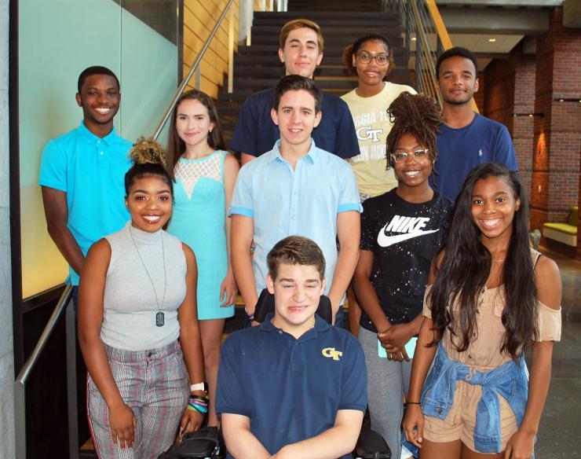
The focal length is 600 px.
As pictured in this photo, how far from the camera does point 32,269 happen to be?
9.95 ft

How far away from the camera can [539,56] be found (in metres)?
13.3

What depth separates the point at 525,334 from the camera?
1961 mm

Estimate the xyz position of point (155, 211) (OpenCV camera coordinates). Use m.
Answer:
(-0.51, -0.07, 2.23)

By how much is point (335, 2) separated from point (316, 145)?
10560 mm

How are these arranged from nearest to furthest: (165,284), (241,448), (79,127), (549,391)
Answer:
(241,448) < (165,284) < (79,127) < (549,391)

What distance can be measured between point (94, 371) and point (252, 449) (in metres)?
0.65

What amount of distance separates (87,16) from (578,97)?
11.6 metres

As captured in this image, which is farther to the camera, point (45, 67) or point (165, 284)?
point (45, 67)

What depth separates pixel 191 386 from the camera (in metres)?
2.32

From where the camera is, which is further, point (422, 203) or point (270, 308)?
point (422, 203)

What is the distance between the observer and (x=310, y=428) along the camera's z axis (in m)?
1.86

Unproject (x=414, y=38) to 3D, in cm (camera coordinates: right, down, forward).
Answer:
(152, -235, 736)

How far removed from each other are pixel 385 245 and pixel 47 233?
1.82 metres

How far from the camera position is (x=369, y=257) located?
2.54 m

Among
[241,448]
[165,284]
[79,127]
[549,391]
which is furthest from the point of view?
[549,391]

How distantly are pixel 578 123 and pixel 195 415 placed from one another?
42.1ft

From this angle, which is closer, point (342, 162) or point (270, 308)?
point (270, 308)

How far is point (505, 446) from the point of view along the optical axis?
1.99 meters

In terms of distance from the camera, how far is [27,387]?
276cm

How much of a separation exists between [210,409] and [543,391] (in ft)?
4.97

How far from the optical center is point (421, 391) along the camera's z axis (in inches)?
85.4

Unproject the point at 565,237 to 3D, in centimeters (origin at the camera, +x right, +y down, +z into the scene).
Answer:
(568, 17, 1232)
